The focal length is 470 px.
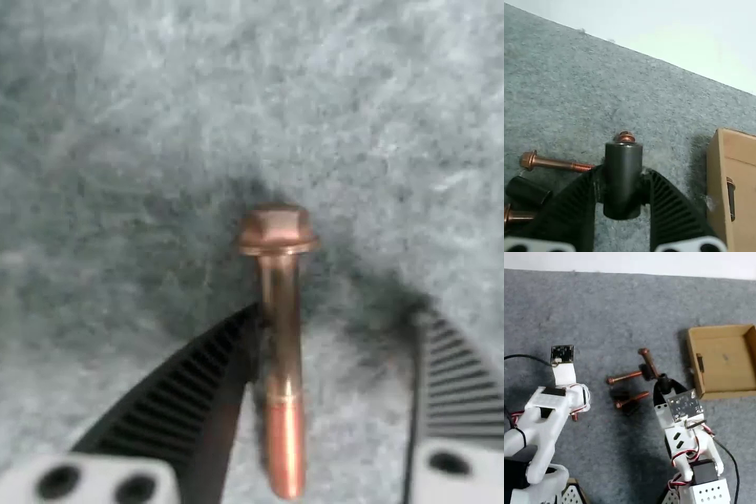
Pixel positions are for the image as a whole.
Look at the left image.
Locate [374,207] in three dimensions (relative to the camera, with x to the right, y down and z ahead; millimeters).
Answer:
(31, -11, 118)

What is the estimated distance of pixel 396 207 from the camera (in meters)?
0.12

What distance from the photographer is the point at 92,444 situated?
3.32 inches

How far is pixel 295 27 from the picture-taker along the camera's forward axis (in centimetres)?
11.4

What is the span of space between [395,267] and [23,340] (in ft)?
0.32

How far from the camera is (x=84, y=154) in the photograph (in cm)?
11.9

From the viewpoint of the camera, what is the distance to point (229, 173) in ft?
0.39

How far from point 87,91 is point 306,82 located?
53mm

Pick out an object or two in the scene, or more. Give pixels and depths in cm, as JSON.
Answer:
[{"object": "copper bolt", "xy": [279, 335], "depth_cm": 11.0}]

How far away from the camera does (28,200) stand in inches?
4.76

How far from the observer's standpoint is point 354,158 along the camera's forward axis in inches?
4.61

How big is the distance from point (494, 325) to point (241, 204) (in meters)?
0.07

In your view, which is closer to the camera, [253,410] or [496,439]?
[496,439]

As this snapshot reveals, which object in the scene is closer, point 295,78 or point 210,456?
point 210,456

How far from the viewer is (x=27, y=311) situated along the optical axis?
0.409ft

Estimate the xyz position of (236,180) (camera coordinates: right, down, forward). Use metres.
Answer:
(-0.004, -0.018, 0.119)

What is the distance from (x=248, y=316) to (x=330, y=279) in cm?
2.4
